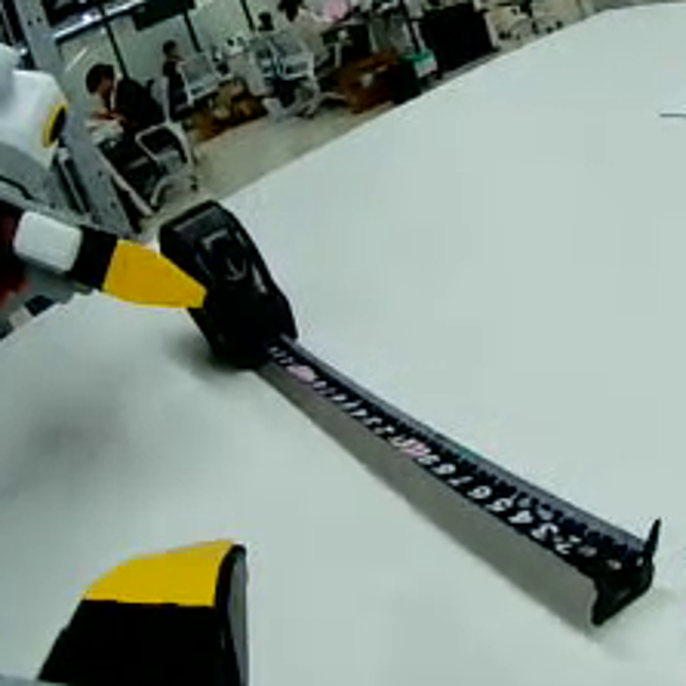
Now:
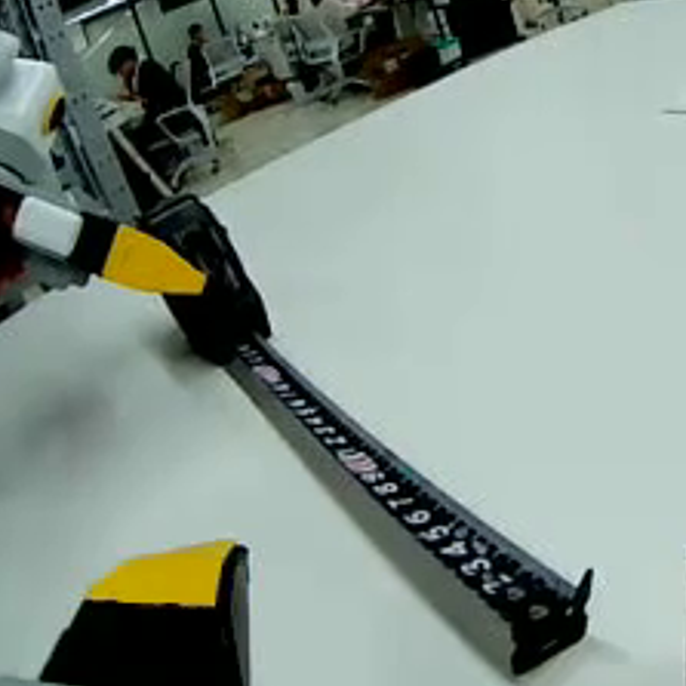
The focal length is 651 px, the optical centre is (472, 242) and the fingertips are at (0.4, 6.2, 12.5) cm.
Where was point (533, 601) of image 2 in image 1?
[606, 556]
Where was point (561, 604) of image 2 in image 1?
[631, 556]
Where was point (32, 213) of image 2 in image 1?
[31, 228]
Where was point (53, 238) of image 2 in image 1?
[53, 252]
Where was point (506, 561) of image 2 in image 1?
[573, 524]
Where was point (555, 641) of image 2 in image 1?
[626, 591]
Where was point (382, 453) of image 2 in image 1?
[434, 438]
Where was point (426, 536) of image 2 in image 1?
[491, 508]
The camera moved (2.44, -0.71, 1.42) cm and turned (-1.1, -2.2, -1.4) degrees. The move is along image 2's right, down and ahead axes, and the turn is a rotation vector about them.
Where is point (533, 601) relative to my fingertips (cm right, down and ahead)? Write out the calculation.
Same point in image 1: (606, 556)
Lens distortion: noticeable, but triangulation still works here
With the camera's turn undone = (606, 556) rotated by (1.1, 2.2, 1.4) degrees = (623, 547)
Parallax in x = 623 - 533 = 90 px
Pixels from centre = 623 - 472 = 151 px
Depth = (focal length * move right - pixels from centre * move ahead) / parallax = (651 * 2.44 - 151 * 1.42) / 90 = (1588.44 - 214.42) / 90 = 1374.02 / 90 = 15.3 cm
Right of the camera: about 1.6 cm
Down from the camera: about 9.5 cm
Offset = (right, down, depth) - fingertips = (1.6, 9.5, 15.3) - (0.4, 6.2, 12.5) = (1.2, 3.3, 2.8) cm
Between the fingers? no
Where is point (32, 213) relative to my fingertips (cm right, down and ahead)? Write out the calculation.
Same point in image 1: (31, 228)
Lens distortion: too large to triangulate
Depth: about 25.5 cm
Right of the camera: about -20.6 cm
Down from the camera: about -1.3 cm
Offset = (right, down, depth) - fingertips = (-20.6, -1.3, 25.5) - (0.4, 6.2, 12.5) = (-21.0, -7.5, 13.0) cm
Between the fingers? no
